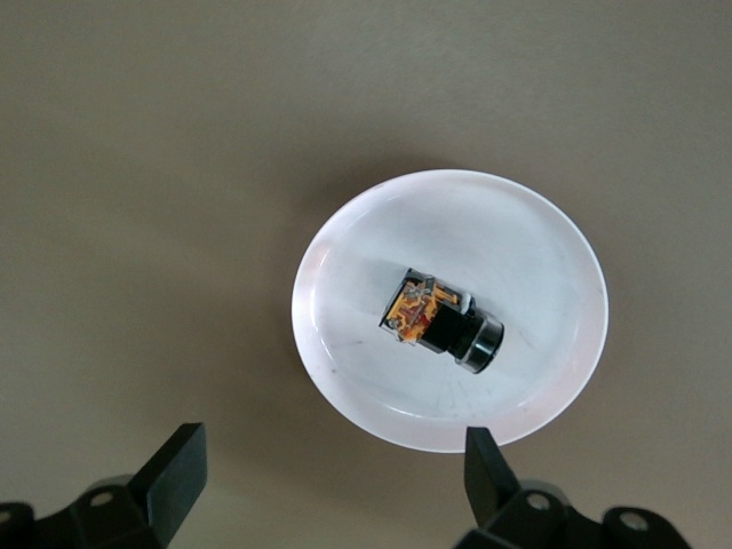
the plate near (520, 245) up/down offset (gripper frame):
up by 6.7 cm
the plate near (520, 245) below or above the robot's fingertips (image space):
above
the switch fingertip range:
10.7 cm
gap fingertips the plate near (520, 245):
15.6 cm
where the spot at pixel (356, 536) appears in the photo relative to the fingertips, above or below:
below
